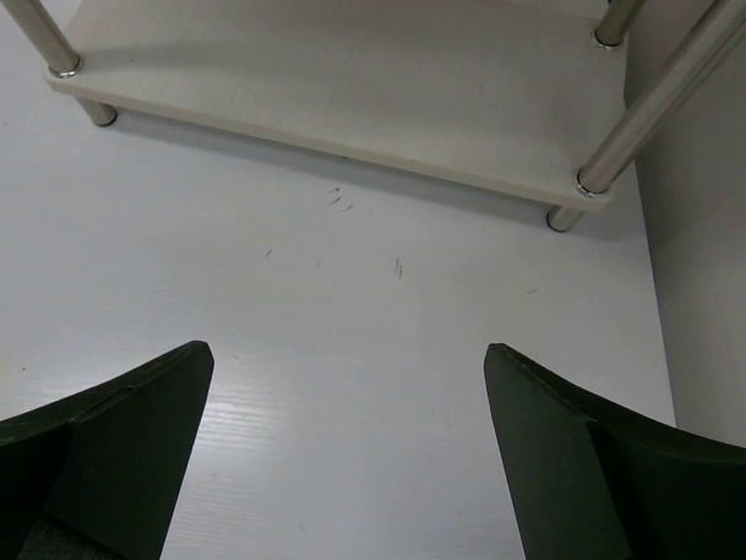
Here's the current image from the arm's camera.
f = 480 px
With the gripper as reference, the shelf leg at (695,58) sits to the right.
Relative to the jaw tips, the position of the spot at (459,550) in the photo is lower.
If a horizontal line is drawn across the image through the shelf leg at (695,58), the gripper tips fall below it.
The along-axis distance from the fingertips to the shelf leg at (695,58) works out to 7.0 in.
